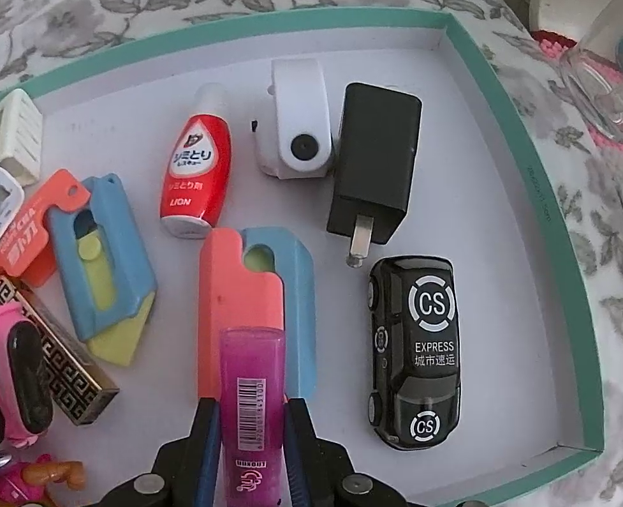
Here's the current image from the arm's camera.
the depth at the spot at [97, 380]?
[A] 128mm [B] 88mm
[A] 128mm
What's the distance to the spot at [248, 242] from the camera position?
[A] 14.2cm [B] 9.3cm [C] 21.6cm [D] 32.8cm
[A] 14.2cm
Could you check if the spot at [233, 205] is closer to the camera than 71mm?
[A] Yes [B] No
[B] No
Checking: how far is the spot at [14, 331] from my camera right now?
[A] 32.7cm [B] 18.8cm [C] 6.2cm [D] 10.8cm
[D] 10.8cm
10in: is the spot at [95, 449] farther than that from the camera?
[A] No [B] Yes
[A] No
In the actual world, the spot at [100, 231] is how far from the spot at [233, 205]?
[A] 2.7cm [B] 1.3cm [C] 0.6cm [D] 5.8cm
[D] 5.8cm
